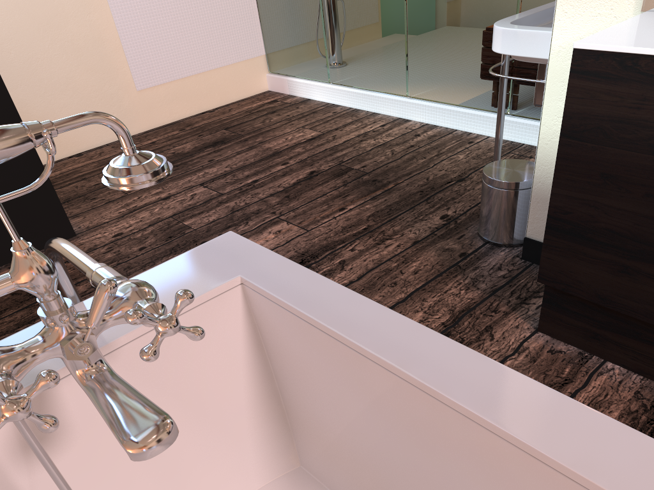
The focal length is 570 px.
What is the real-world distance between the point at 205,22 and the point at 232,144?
1.03m

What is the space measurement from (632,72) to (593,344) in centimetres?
78

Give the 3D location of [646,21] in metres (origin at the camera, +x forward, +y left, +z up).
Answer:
(1.32, -0.74, 0.57)

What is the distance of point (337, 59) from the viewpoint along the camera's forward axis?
3739 mm

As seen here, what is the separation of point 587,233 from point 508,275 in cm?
60

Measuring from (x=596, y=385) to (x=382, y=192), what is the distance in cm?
139

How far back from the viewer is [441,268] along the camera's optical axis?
2.08 m

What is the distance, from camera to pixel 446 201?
253 centimetres

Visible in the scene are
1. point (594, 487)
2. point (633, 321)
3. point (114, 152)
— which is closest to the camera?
point (594, 487)

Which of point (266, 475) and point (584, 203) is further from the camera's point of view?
point (584, 203)

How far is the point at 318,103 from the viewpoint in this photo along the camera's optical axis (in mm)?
3986

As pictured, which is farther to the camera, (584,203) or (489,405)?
(584,203)

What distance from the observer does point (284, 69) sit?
4.18 m

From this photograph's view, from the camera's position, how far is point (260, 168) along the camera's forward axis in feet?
10.0

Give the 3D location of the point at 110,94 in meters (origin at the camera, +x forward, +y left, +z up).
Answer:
(3.57, 1.37, 1.09)

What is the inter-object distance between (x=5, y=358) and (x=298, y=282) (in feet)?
1.45

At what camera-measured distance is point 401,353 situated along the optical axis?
736mm

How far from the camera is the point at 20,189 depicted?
0.51 metres

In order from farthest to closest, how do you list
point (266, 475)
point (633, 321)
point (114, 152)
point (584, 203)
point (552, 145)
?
point (114, 152)
point (552, 145)
point (633, 321)
point (584, 203)
point (266, 475)

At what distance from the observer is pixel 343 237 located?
2344mm

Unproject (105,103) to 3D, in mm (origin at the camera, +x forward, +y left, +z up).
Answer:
(3569, 1395, 1035)

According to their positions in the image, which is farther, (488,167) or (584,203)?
(488,167)

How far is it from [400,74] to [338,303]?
2.89 meters
